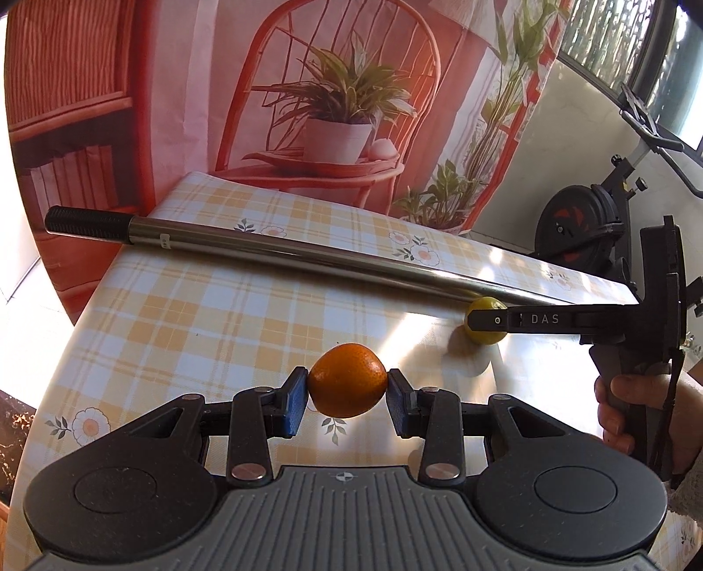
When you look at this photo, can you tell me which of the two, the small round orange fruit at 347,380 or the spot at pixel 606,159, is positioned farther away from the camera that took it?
The spot at pixel 606,159.
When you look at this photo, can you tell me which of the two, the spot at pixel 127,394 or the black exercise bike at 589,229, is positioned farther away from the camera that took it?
The black exercise bike at 589,229.
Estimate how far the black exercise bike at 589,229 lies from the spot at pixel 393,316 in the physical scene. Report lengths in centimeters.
122.4 centimeters.
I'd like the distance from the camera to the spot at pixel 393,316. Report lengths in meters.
0.300 meters.
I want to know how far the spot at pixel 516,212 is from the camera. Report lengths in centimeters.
143.1 centimeters.
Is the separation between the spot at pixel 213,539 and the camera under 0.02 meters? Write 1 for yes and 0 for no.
0
